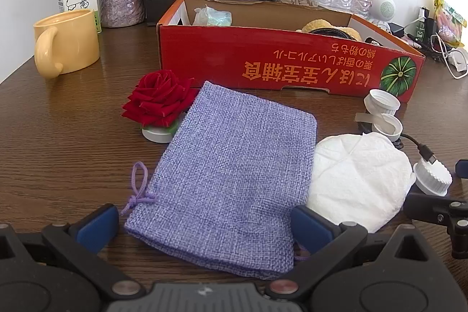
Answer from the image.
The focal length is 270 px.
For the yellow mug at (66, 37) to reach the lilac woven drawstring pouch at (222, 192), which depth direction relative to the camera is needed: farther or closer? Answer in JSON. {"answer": "closer"}
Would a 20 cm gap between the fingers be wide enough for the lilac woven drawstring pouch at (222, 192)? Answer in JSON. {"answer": true}
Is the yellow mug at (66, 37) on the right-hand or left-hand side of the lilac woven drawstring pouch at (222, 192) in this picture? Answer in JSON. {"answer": "left"}
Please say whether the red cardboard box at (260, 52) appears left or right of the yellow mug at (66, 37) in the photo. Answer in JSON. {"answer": "right"}
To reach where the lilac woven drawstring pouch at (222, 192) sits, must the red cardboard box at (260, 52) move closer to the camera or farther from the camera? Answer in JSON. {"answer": "closer"}
